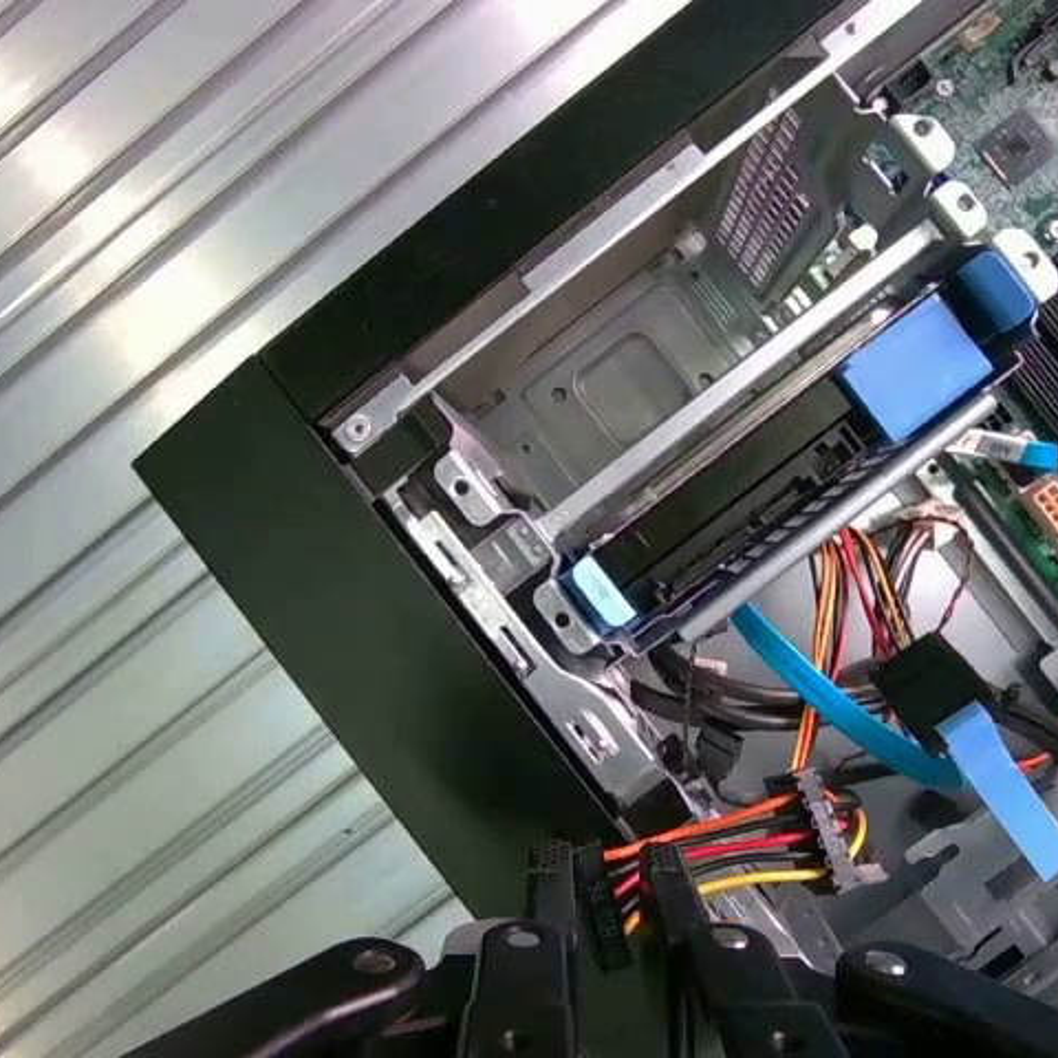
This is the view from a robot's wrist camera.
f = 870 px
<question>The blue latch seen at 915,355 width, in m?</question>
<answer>approx. 0.027 metres</answer>
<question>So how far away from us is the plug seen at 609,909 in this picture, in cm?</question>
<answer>approx. 16.7 centimetres</answer>
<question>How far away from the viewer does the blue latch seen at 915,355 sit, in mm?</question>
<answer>approx. 184 millimetres</answer>
